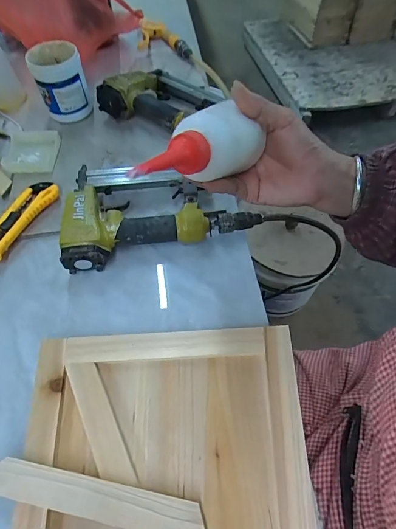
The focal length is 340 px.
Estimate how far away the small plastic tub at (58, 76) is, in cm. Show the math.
Opposite edges: (48, 41), (70, 123)
Real size across the view: about 13.6 cm
Size in the image = sqrt((70 - 48)^2 + (123 - 41)^2) = 85 px
Distance from the camera = focal length * real size / size in the image = 340 * 13.6 / 85 = 54.4 cm
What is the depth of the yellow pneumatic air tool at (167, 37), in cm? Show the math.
Opposite edges: (139, 41), (192, 54)
Real size across the view: about 11.1 cm
Size in the image = sqrt((192 - 139)^2 + (54 - 41)^2) = 55 px
Distance from the camera = focal length * real size / size in the image = 340 * 11.1 / 55 = 68.6 cm
